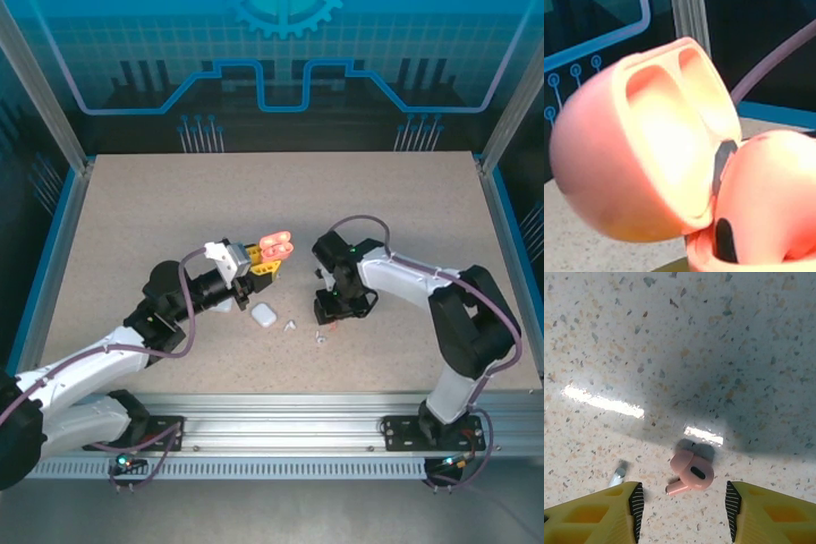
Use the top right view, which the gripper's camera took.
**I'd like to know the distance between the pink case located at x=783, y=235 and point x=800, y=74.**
30.8 inches

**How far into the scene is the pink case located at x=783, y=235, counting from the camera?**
2.4 inches

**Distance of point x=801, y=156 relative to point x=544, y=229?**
24.4 inches

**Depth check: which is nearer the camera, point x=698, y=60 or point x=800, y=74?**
Point x=698, y=60

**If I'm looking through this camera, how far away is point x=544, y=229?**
25.6 inches

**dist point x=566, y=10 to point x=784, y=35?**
12.3 inches

